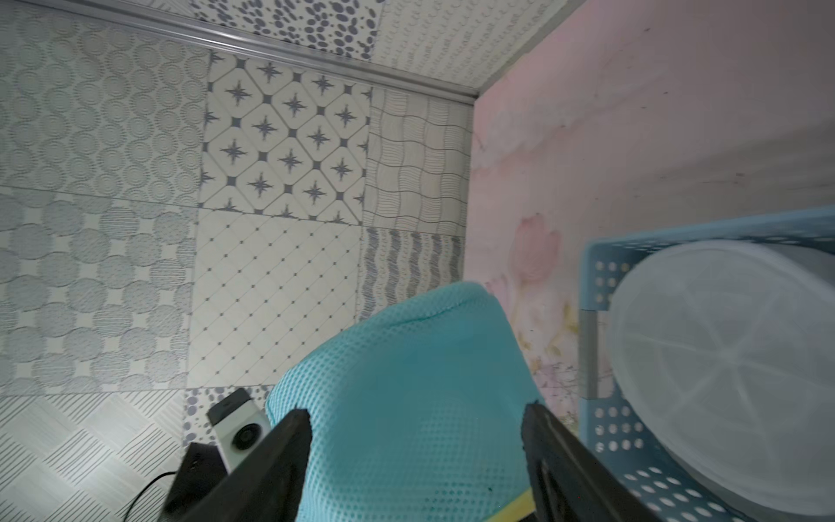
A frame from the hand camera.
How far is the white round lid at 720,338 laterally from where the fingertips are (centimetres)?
right 23.4 centimetres

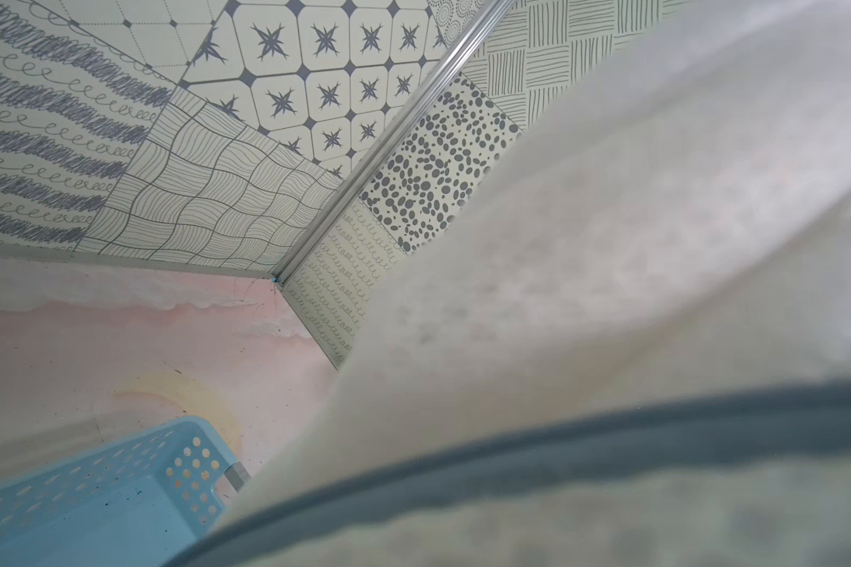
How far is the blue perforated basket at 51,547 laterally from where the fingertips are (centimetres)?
left 32.7 centimetres

